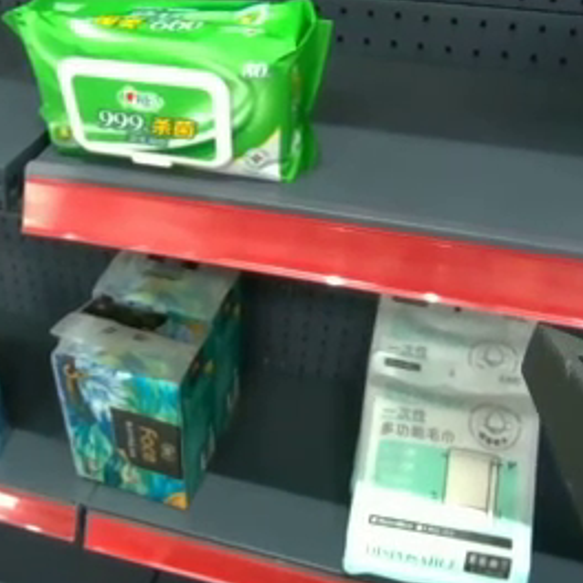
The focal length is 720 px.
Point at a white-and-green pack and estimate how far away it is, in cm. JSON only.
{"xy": [447, 449], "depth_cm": 72.1}
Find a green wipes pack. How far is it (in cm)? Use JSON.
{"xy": [166, 82], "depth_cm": 44.4}
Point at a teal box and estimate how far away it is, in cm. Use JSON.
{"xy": [144, 380], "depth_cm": 65.3}
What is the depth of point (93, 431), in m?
0.729
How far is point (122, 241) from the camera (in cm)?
49.8
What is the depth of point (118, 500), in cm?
76.9
